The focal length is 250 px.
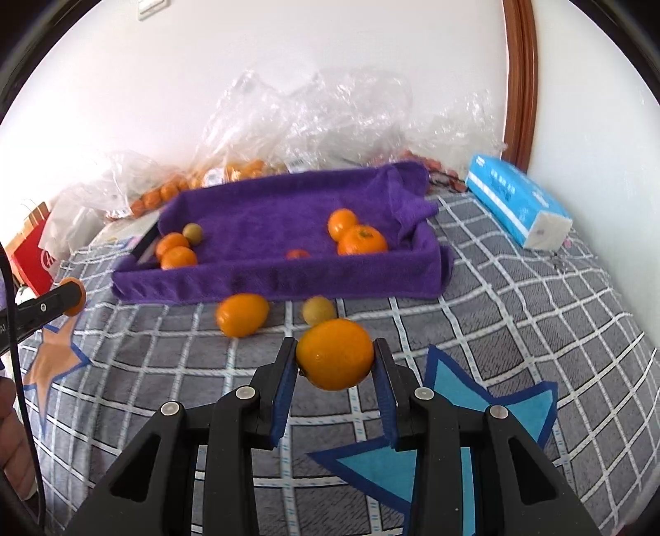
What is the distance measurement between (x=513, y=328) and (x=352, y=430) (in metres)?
0.135

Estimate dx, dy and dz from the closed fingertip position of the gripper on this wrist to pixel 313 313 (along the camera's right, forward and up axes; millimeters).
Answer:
(-16, 50, 13)

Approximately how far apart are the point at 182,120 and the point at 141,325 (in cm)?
45.9

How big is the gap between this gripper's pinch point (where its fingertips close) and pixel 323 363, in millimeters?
32

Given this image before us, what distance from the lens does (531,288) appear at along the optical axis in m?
0.186

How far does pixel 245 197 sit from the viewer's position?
0.343 m

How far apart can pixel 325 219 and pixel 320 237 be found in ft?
0.123

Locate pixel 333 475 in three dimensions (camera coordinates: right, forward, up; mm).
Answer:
(-1, 105, -101)

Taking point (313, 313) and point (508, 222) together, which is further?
point (508, 222)

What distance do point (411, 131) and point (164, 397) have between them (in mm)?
519

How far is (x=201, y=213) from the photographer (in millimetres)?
334

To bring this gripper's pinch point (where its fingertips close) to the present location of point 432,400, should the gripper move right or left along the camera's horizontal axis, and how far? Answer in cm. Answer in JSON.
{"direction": "right", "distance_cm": 3.1}

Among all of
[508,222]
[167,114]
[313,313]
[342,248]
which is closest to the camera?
[313,313]

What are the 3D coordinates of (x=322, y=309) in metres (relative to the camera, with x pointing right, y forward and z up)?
(-0.009, 0.180, -0.020)

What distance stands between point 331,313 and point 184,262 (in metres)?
0.152

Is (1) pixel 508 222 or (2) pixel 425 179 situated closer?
(1) pixel 508 222

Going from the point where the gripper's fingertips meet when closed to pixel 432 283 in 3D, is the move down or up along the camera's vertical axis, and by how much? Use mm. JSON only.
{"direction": "up", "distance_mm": 35}

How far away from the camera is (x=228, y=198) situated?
13.42 inches

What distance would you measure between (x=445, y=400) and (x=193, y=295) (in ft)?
0.690

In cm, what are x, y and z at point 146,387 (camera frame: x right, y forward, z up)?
(-14.7, 14.5, -8.3)

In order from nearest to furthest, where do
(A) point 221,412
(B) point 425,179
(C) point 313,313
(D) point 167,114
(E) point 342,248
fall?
(A) point 221,412
(C) point 313,313
(E) point 342,248
(B) point 425,179
(D) point 167,114

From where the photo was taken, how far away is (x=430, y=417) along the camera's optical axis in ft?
0.212

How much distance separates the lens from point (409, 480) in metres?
0.099

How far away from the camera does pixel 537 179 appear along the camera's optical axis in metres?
0.407

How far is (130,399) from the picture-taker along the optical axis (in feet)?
0.436

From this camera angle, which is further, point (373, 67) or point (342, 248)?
point (373, 67)

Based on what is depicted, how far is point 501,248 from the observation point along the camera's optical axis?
0.227 metres
